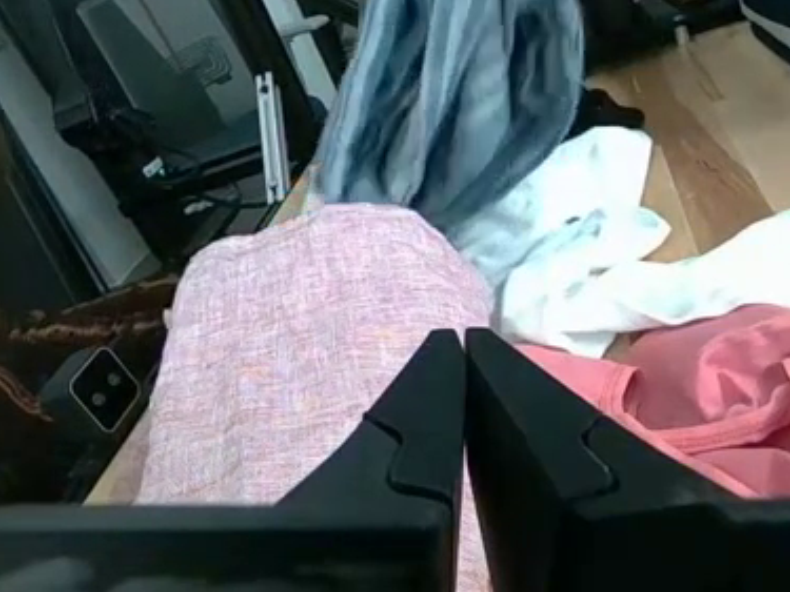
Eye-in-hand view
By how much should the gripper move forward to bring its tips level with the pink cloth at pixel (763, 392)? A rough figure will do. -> 13 cm or so.
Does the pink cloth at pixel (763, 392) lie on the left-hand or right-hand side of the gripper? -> The answer is right.
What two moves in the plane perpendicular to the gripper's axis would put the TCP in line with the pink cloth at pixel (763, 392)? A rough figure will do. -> It's 13 cm right and 9 cm down in the gripper's frame.
